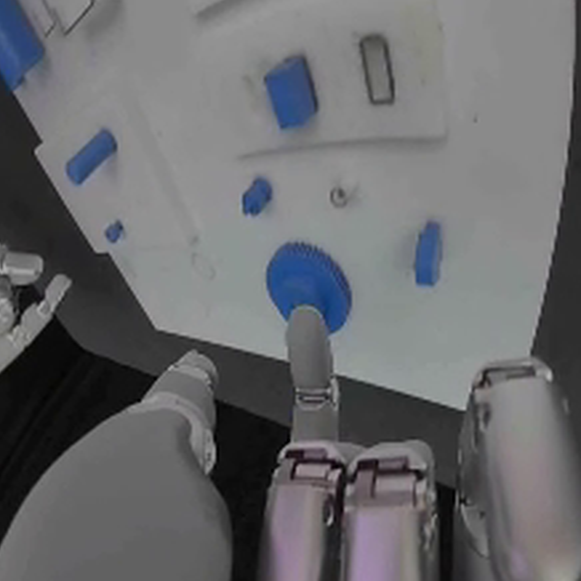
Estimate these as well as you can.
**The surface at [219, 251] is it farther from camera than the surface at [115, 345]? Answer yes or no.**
no

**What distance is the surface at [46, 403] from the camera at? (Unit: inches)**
43.4

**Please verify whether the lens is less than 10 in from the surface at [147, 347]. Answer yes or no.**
no

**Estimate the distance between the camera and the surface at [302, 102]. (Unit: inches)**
6.2

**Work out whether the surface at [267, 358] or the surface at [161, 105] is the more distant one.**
surface at [267, 358]

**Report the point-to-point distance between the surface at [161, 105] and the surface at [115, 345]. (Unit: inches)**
16.6

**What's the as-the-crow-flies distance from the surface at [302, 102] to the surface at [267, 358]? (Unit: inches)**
9.2

